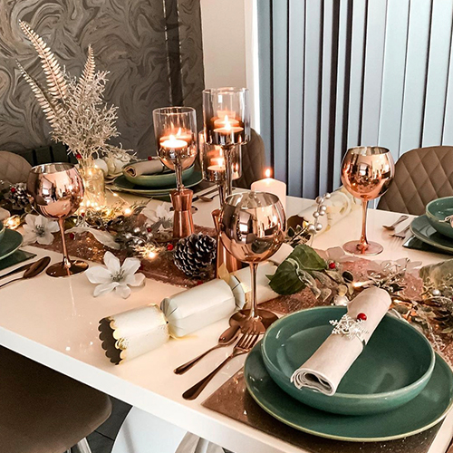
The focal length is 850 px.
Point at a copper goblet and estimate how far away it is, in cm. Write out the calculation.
Pixel: (252, 243)
Edge pixels: (252, 192), (254, 332)
Size in pixels = √((254 - 252)² + (332 - 192)²) = 140 px
Real size ≈ 19.9 cm
Depth = focal length · real size / size in pixels = 850 · 19.9 / 140 = 120.8 cm
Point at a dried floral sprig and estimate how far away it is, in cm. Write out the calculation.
Pixel: (73, 102)
Edge pixels: (21, 21), (108, 155)
Size in pixels = √((108 - 21)² + (155 - 21)²) = 160 px
Real size ≈ 32.5 cm
Depth = focal length · real size / size in pixels = 850 · 32.5 / 160 = 172.7 cm
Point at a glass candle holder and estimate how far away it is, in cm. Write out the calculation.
Pixel: (226, 122)
Edge pixels: (225, 88), (229, 194)
Size in pixels = √((229 - 225)² + (194 - 88)²) = 106 px
Real size ≈ 19.3 cm
Depth = focal length · real size / size in pixels = 850 · 19.3 / 106 = 154.8 cm
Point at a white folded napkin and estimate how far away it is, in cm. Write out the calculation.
Pixel: (342, 345)
Edge pixels: (309, 388), (386, 291)
Size in pixels = √((386 - 309)² + (388 - 291)²) = 124 px
Real size ≈ 15.7 cm
Depth = focal length · real size / size in pixels = 850 · 15.7 / 124 = 107.6 cm
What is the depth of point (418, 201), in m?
2.050
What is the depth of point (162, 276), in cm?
149.2
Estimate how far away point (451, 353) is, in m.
1.212
